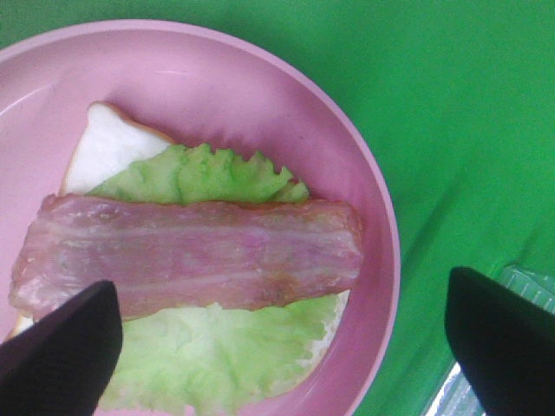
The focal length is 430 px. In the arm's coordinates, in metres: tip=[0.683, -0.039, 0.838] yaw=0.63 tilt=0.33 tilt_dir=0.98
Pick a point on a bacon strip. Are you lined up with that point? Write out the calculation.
Bacon strip: at (244, 256)
Going straight down, the gripper lands at: (233, 239)
Gap right in the image: about 0.004 m
Gap up in the image: about -0.007 m
Image right, in the arm's axes = (cos(yaw), sin(yaw)) = (cos(0.63), sin(0.63)) = (0.808, 0.589)
Image up, in the arm's axes = (-sin(yaw), cos(yaw)) = (-0.589, 0.808)
Move = gap right * image right + gap up * image up = 0.004 * (0.808, 0.589) + (-0.007) * (-0.589, 0.808) = (0.007, -0.003) m
New position = tip + move = (0.683, -0.039) + (0.007, -0.003) = (0.690, -0.042) m
Length of the move = sqrt(0.007^2 + (-0.003)^2) = 0.008 m
Lined up (within 0.02 m)? 0.008 < 0.02, so yes
